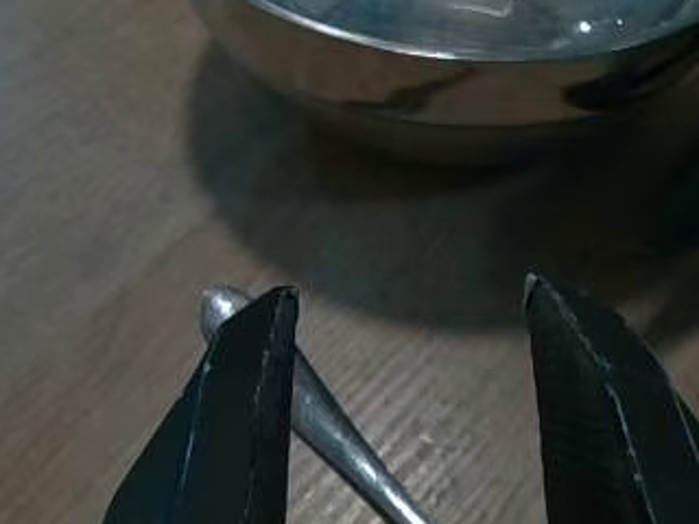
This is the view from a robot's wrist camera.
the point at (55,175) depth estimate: 23.8 cm.
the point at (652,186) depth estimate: 23.1 cm.
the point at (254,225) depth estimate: 22.8 cm.
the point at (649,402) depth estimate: 8.2 cm.
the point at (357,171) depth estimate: 23.8 cm.
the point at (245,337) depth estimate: 9.3 cm.
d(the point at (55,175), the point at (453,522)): 13.7 cm.
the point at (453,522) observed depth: 18.1 cm.
